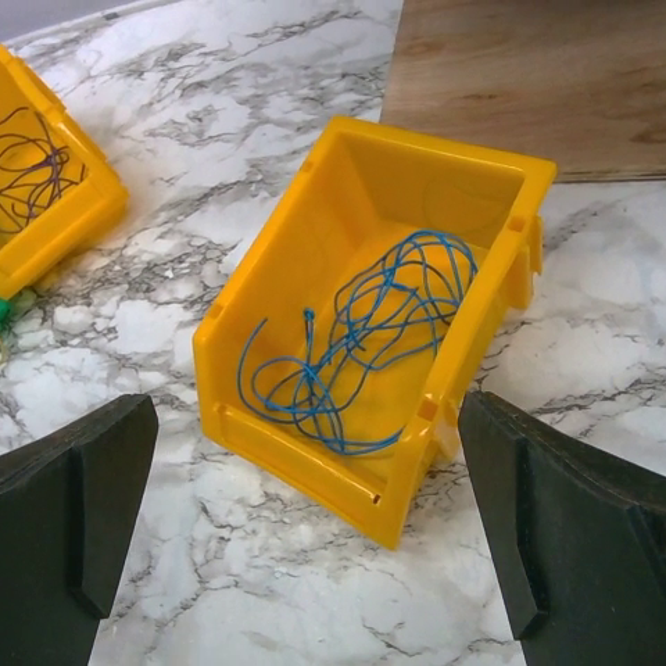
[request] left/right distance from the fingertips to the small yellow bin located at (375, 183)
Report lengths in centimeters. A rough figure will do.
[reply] It's 3 centimeters to the right.
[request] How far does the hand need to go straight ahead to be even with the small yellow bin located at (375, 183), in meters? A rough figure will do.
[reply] Looks like 0.18 meters.
